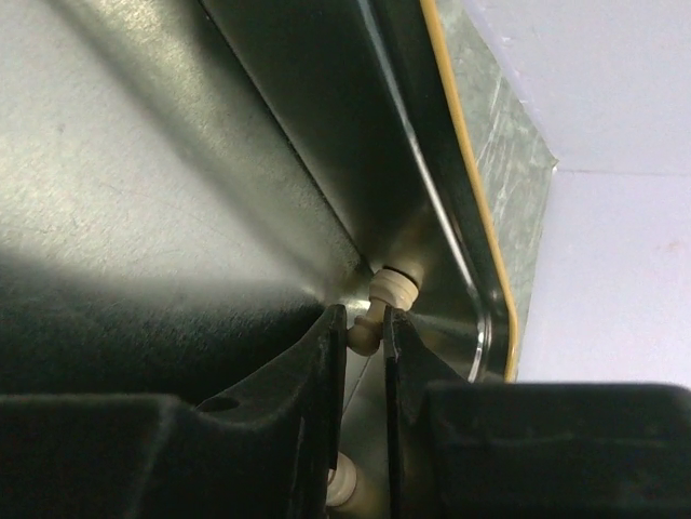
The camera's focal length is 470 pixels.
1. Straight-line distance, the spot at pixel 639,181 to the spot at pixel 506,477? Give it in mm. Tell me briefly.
462 millimetres
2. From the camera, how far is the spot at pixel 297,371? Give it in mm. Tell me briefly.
Approximately 94 millimetres.
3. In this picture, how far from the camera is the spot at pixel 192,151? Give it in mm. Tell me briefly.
About 105 millimetres from the camera.
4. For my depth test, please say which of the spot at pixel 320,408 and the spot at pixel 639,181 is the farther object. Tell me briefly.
The spot at pixel 639,181 is farther.
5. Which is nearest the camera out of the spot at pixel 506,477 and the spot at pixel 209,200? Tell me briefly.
The closer one is the spot at pixel 506,477.
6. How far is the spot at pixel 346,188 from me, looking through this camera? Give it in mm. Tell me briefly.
About 128 millimetres from the camera.
